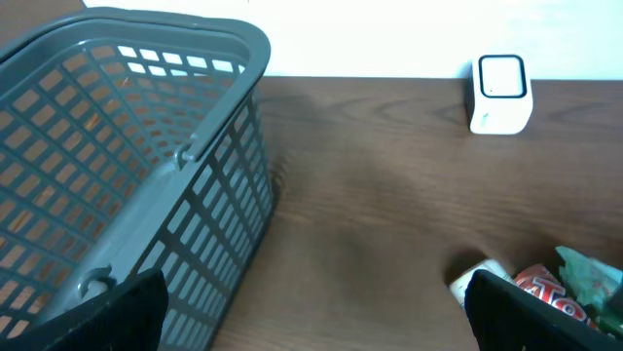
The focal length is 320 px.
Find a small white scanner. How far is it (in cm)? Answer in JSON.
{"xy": [498, 89], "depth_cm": 51.3}
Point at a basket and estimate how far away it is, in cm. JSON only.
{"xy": [137, 190], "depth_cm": 52.4}
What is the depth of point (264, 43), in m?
0.292
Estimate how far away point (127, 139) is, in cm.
47.8
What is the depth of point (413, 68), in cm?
63.7
